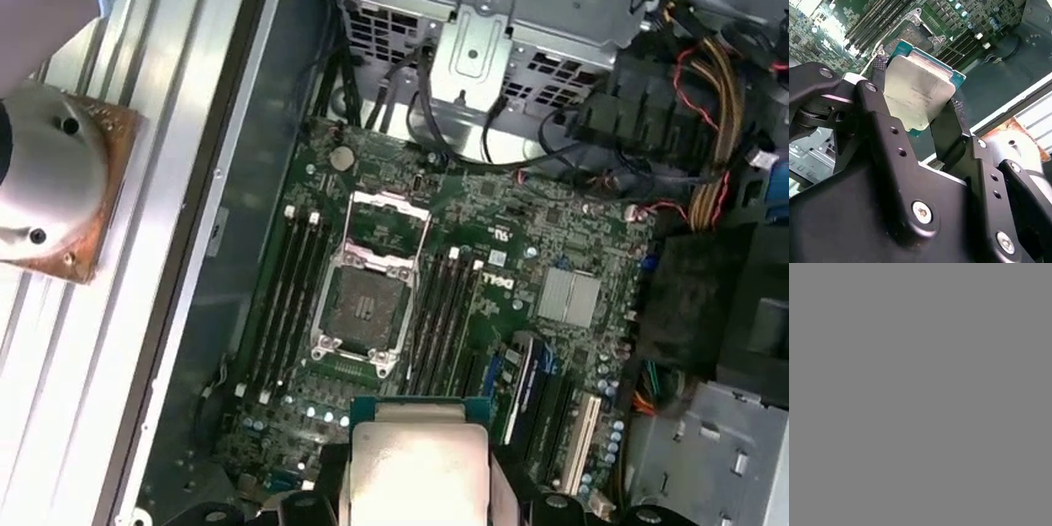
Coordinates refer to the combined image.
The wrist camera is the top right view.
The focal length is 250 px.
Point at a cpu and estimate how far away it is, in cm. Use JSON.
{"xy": [917, 96], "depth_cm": 14.6}
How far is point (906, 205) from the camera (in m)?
0.062
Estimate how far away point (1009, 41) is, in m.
0.357
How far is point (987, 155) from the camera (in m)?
0.113
